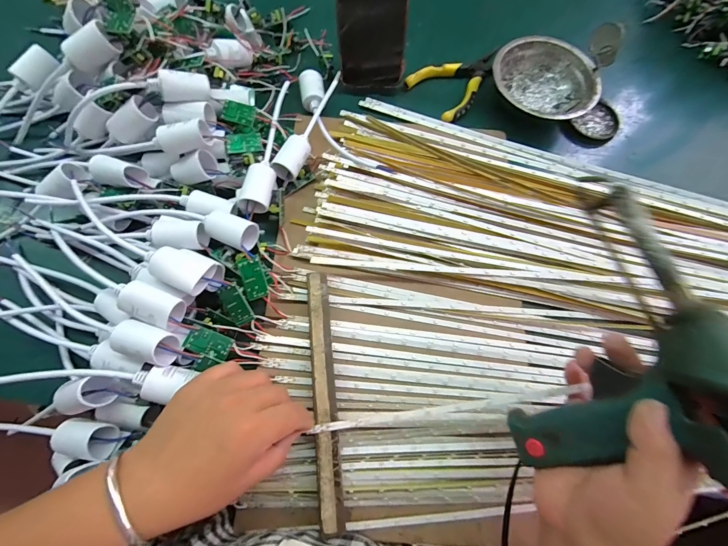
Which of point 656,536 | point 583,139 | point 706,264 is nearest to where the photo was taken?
point 656,536

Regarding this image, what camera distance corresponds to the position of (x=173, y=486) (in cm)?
19.9

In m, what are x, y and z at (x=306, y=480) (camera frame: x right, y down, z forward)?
(-0.048, 0.175, 0.280)

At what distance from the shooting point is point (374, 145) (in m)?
0.38

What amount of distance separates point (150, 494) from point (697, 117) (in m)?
0.71

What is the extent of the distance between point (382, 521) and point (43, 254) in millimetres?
434

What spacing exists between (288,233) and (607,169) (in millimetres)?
384

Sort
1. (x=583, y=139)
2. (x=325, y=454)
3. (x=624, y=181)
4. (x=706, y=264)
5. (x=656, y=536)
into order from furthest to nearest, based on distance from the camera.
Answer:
(x=583, y=139)
(x=624, y=181)
(x=706, y=264)
(x=325, y=454)
(x=656, y=536)

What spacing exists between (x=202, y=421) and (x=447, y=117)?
0.41 m

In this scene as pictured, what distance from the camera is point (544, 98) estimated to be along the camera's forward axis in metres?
0.41

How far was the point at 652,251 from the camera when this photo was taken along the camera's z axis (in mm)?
204

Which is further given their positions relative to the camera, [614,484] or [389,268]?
[389,268]

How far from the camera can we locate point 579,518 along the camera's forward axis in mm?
200

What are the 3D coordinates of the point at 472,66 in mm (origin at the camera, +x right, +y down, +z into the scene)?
(142, -272, 435)

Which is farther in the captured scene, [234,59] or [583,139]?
[583,139]

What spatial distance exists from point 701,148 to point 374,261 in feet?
1.52

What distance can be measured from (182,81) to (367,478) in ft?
1.32

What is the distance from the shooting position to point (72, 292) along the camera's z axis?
1.093 ft

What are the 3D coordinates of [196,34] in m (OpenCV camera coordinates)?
(-0.193, -0.276, 0.382)

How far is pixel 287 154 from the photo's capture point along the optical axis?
0.35 meters

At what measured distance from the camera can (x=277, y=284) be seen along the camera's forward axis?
0.33 meters

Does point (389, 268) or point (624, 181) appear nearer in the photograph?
point (389, 268)

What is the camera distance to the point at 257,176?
330mm
